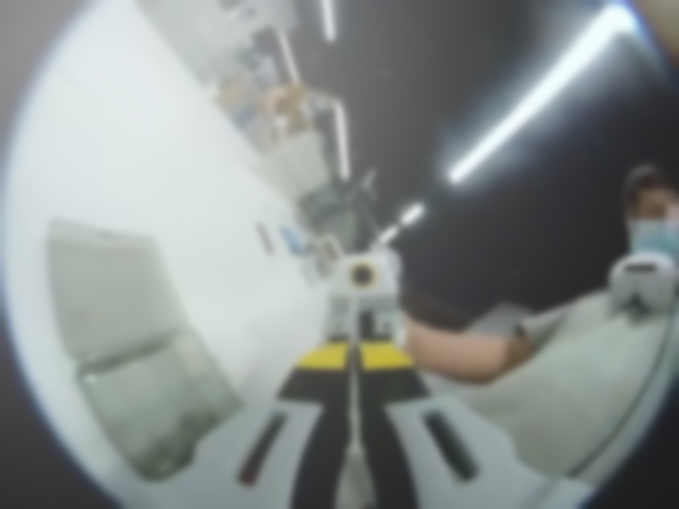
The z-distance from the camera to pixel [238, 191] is sixty-nine centimetres.
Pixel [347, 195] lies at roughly two hundred thirty-three centimetres from the camera.
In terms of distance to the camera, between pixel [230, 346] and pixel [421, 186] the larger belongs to pixel [421, 186].
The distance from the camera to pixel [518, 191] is two hundred ten centimetres.
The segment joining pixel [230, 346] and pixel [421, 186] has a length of four hundred seven centimetres.
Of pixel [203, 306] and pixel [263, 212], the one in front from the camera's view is pixel [203, 306].
